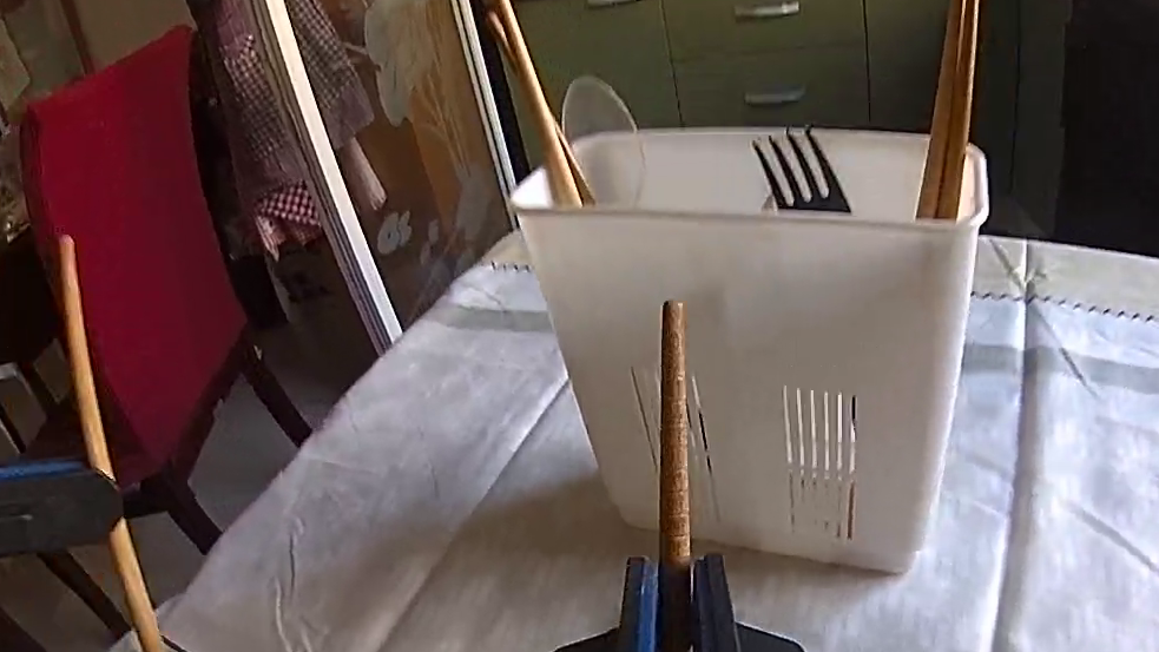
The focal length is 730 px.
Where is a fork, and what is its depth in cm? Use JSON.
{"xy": [802, 186], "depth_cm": 24.2}
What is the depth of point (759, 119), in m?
1.705
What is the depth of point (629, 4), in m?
1.507
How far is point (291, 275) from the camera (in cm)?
197.9
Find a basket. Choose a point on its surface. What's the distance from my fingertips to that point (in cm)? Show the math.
Where the fingertips would meet: pixel (668, 609), depth ≈ 12.9 cm
Basket: pixel (822, 320), depth ≈ 20.7 cm
Forward = object depth - fingertip depth = 20.7 - 12.9 = 7.8 cm
Right of the fingertips ≈ 4.5 cm
Down from the fingertips ≈ -6.2 cm
Straight-line distance = sqrt(forward^2 + right^2 + down^2) = sqrt(7.8^2 + 4.5^2 + (-6.2)^2) = 10.9 cm
